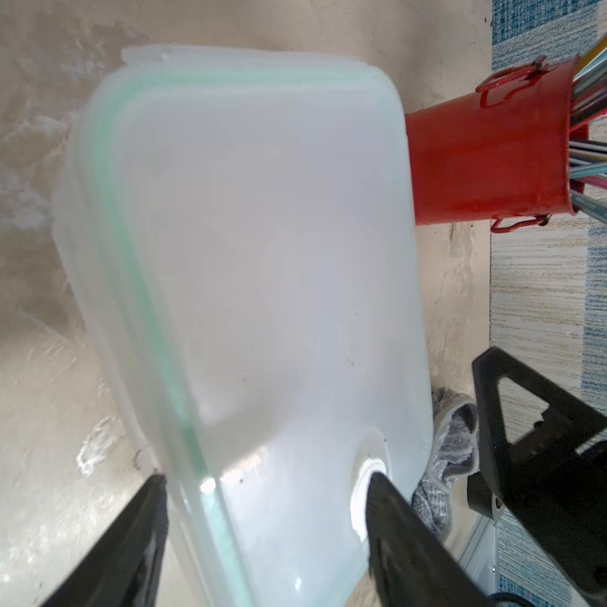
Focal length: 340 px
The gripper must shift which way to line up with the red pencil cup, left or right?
Right, no doubt.
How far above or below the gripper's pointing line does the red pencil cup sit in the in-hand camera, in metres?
Approximately 0.071 m up.
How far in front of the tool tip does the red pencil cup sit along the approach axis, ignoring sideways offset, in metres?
0.187 m forward.
